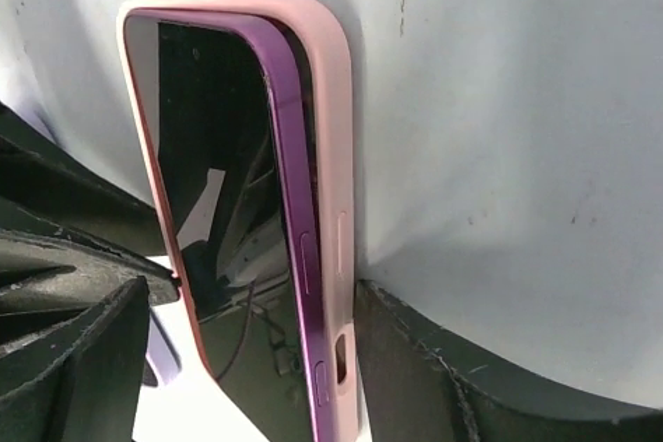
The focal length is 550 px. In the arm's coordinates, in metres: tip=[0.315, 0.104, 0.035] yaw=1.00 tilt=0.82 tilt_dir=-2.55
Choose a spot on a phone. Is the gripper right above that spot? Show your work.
Phone: pixel (223, 237)
Where the gripper would land: (252, 287)
Gap right in the image ≈ -0.012 m
Gap up in the image ≈ 0.010 m
Image right, in the arm's axes = (cos(yaw), sin(yaw)) = (cos(1.00), sin(1.00)) = (0.540, 0.841)
Image up, in the arm's axes = (-sin(yaw), cos(yaw)) = (-0.841, 0.540)
Move = gap right × image right + gap up × image up = -0.012 × (0.540, 0.841) + 0.010 × (-0.841, 0.540) = (-0.015, -0.005) m
Goal = tip + move = (0.315, 0.104) + (-0.015, -0.005) = (0.300, 0.099) m
Distance to move = √((-0.015)² + (-0.005)²) = 0.016 m
Lined up (within 0.02 m)? 0.016 < 0.02, so yes
